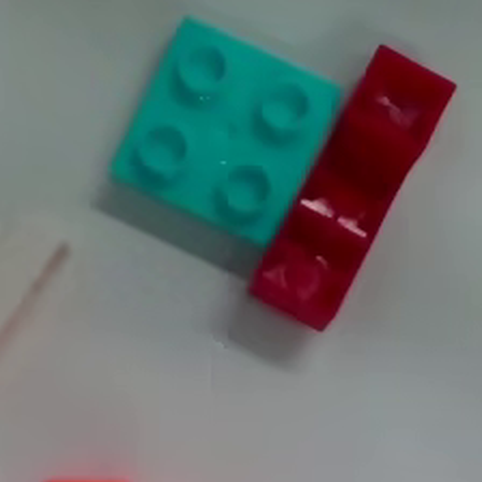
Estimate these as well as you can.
Query: Check whether the teal block at (231, 125) measures more than 1.4 cm from side to side. Answer yes or no.
Result: Yes.
Query: Can you tell how far the white block at (29, 250) is from the camera in centimeters? Round it.
Result: Close to 22 cm.
Query: need distance the teal block at (231, 125) to the white block at (29, 250)
(Unit: centimeters) Round it.
Result: About 4 cm apart.
